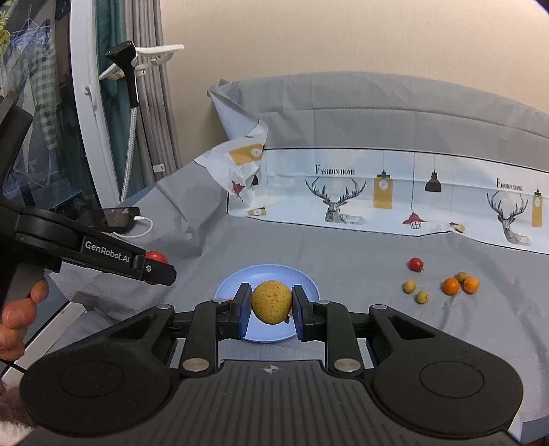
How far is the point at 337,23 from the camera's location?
0.676 m

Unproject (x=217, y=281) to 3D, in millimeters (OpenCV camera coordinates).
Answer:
(-118, 111, 540)

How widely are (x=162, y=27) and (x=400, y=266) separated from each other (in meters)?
1.388

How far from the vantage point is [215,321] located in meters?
0.084

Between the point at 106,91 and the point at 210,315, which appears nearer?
the point at 210,315

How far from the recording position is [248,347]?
394 millimetres

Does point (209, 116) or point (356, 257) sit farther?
point (209, 116)

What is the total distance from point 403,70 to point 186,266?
91.8 cm

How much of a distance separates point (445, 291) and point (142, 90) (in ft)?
3.640

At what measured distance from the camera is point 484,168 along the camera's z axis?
57.3 cm

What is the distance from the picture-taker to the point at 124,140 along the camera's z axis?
912mm

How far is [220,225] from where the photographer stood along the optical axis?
27.93 inches

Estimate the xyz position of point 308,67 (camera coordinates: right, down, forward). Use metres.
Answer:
(0.132, -0.596, 0.798)

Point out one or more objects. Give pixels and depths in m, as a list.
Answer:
- rough yellow round fruit (271,301): 0.118 m
- plate (302,278): 0.509 m

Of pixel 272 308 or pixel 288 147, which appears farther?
pixel 288 147

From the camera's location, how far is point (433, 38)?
568 millimetres

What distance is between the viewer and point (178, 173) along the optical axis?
0.610 metres

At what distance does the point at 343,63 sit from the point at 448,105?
392mm
